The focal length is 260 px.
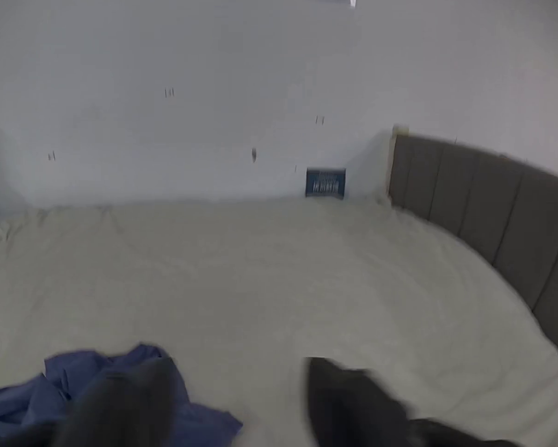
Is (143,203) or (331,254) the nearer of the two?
(331,254)

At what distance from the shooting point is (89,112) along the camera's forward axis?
0.891 metres

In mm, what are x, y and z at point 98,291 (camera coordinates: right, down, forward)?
(-362, 134, 432)

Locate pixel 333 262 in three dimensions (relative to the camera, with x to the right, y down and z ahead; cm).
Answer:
(12.5, 8.6, 58.4)

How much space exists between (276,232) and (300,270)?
8.08 inches

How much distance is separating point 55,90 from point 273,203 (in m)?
1.154

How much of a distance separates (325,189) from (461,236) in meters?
0.640

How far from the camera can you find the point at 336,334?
1.261 feet

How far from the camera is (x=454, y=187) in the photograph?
26.23 inches

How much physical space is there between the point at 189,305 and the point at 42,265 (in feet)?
1.523

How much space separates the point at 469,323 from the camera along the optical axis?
1.257 ft

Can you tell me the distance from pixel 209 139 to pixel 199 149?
5.8 centimetres

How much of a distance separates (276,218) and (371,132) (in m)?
0.626

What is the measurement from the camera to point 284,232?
2.422 feet

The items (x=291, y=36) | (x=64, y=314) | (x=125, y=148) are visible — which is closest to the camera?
(x=64, y=314)

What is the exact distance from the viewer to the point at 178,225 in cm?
76.6

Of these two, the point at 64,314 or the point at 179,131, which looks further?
the point at 179,131

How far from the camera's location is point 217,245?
64.8cm

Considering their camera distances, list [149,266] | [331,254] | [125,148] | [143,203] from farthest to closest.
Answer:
[143,203]
[125,148]
[331,254]
[149,266]

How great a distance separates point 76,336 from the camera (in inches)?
12.49

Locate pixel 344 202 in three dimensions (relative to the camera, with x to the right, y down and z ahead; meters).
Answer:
(0.261, -0.086, 1.035)

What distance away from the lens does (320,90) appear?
1.008 meters

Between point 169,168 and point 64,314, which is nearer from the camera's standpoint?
point 64,314
